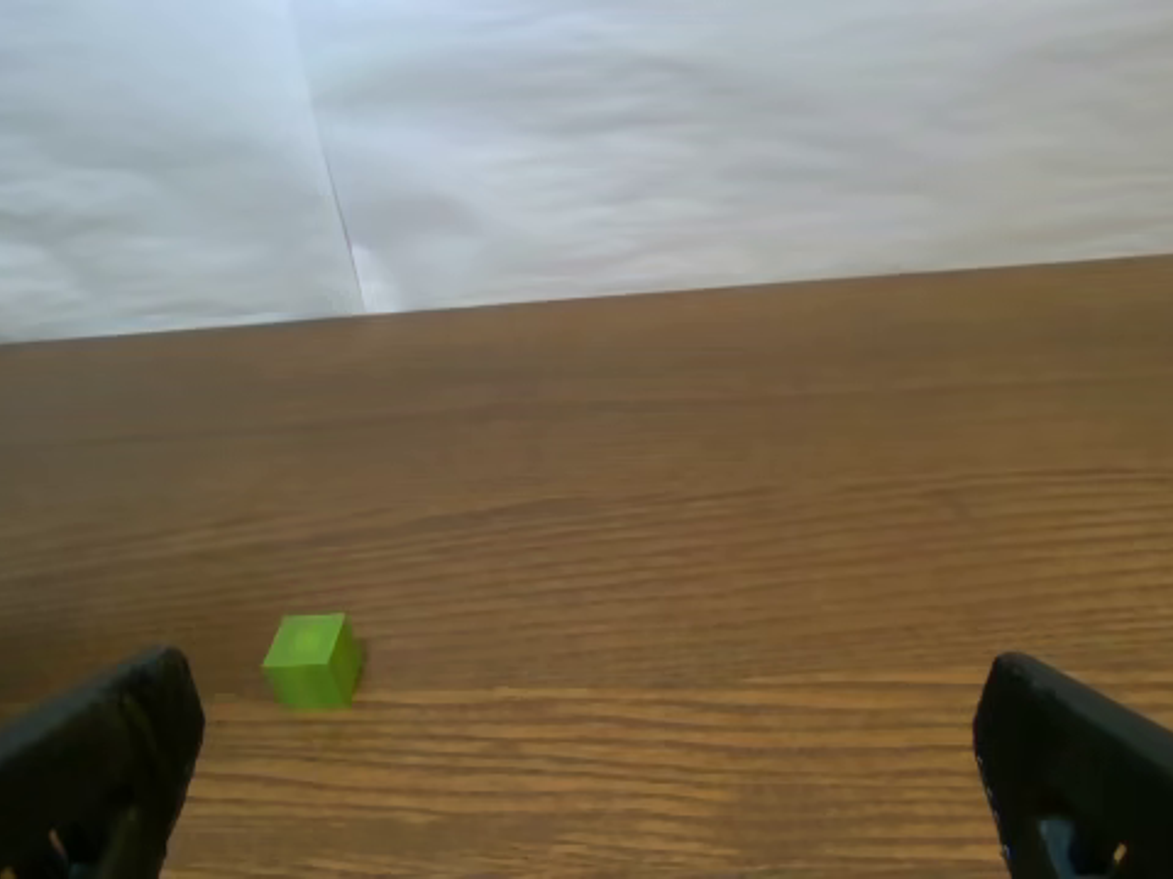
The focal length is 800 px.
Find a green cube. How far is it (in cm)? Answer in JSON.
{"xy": [314, 660], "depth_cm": 30.4}
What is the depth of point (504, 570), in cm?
37.6
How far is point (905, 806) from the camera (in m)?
0.26
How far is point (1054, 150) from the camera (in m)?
0.56
